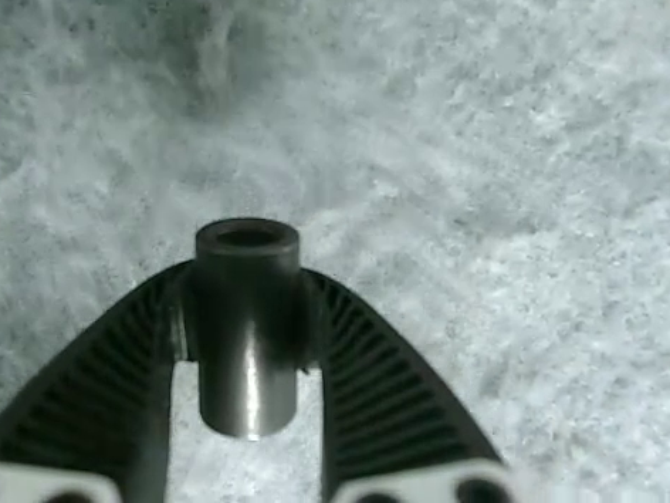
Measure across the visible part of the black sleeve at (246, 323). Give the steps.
Physical size ≈ 4.0 cm
Edges: (246, 219), (246, 438)
Size in the image = 438 - 219 = 219 px
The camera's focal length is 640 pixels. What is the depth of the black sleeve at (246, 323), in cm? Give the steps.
Distance = focal length * physical size / size in the image = 640 * 4.0 / 219 = 11.7 cm
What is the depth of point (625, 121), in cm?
18.6
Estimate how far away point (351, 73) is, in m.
0.177
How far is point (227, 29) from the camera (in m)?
0.173
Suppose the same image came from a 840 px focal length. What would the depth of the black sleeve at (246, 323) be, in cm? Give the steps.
Distance = focal length * physical size / size in the image = 840 * 4.0 / 219 = 15.3 cm
